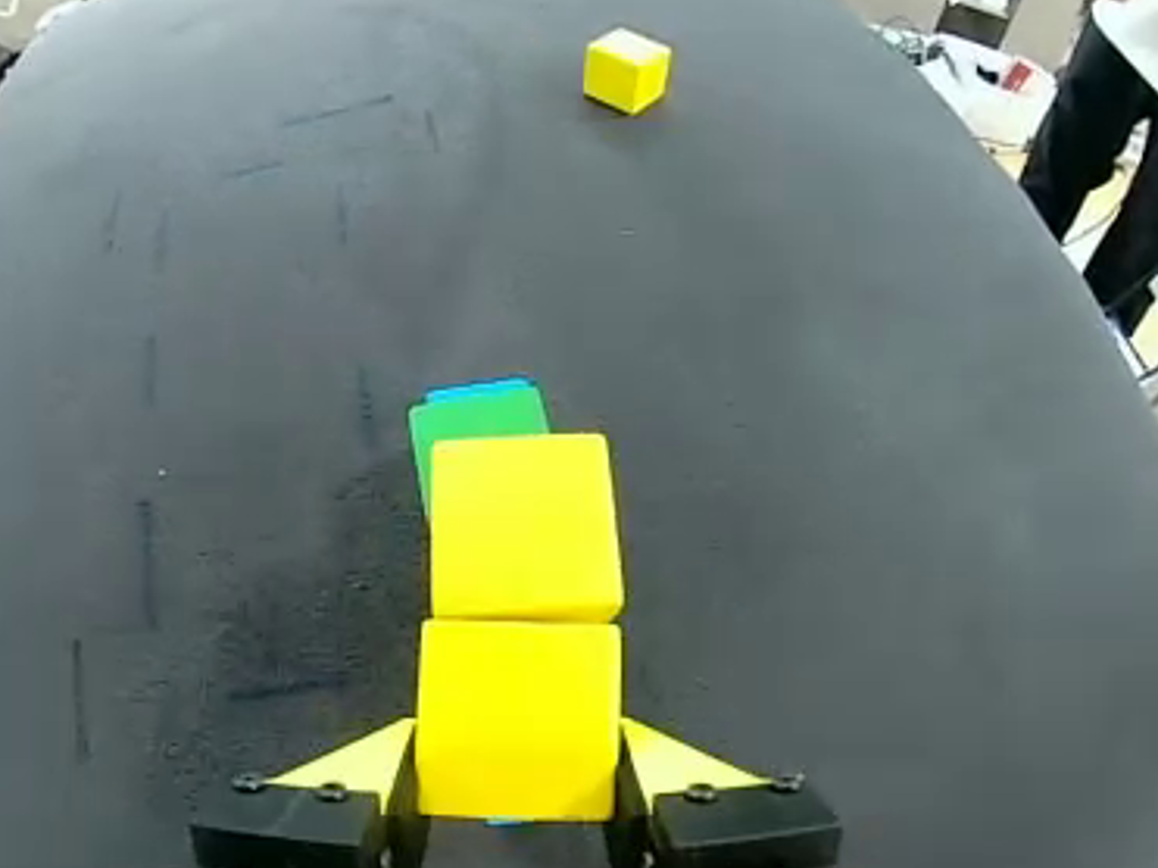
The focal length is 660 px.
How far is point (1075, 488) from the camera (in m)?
0.205
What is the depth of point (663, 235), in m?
0.251
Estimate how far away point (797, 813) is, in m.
0.071
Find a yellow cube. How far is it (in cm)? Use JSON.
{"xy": [522, 697], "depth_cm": 9.7}
